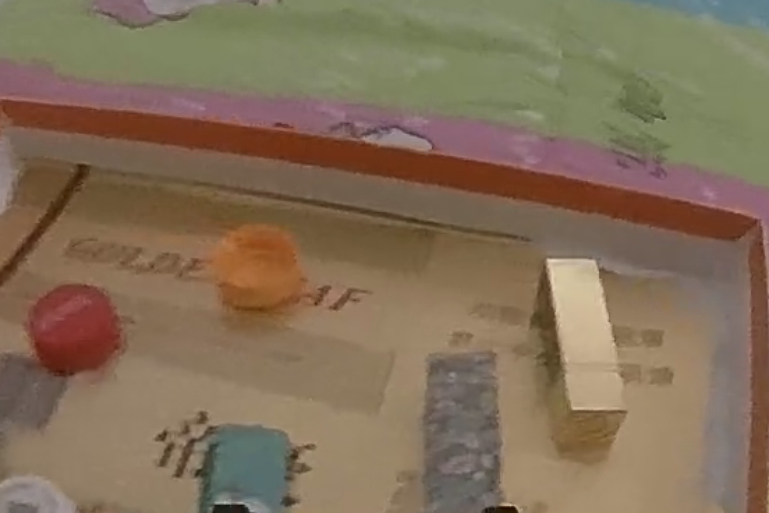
Taking the red cap at x=75, y=324 as the fixed target, in which direction, right or left, must the shallow orange-rimmed cardboard tray at x=389, y=163 travel within the frame? Format: JSON
Answer: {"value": "left"}
In the camera's frame, what displacement brings the teal pack at x=250, y=470 to where the grey pack at x=459, y=428 is? Give left/right, up/down and forward/back. I need it in inches. Use signs: + is right and up and forward. Format: JSON
Answer: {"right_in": 2.3, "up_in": 0.5, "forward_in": -0.1}
Locate the gold box at x=580, y=351 first; is the shallow orange-rimmed cardboard tray at x=389, y=163 on its left or right side in the image? Format: JSON
Answer: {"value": "left"}
Horizontally in the photo, is the path from the shallow orange-rimmed cardboard tray at x=389, y=163 to the orange cap at x=257, y=268 to the right or to the left? Format: JSON
Answer: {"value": "left"}
Starting at the teal pack at x=250, y=470 in the picture, would you move down or up to reach the gold box at x=580, y=351? Format: JSON
Answer: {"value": "up"}
